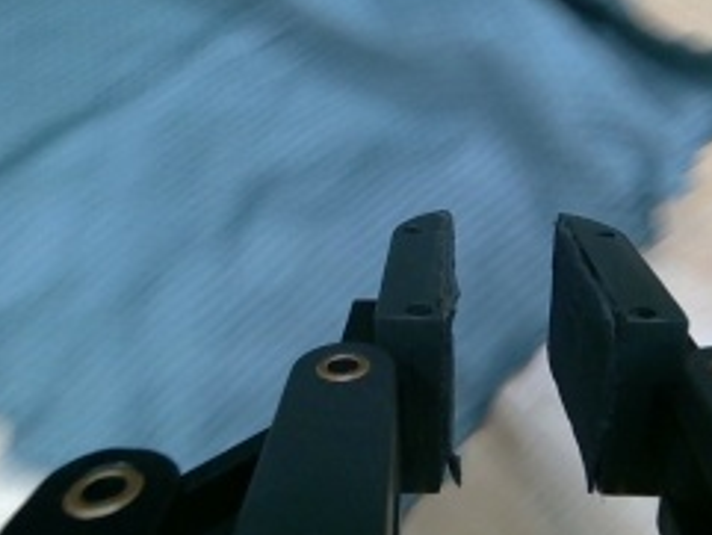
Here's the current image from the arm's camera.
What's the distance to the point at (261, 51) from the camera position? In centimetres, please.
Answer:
17.3 centimetres
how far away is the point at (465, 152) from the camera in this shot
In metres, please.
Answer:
0.154 metres
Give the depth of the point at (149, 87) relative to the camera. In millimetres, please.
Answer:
171 millimetres
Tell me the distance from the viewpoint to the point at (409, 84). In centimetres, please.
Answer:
16.4 centimetres
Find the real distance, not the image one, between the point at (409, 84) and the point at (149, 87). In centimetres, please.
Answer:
6.6 centimetres
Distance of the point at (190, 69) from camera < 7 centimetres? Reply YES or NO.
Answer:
NO
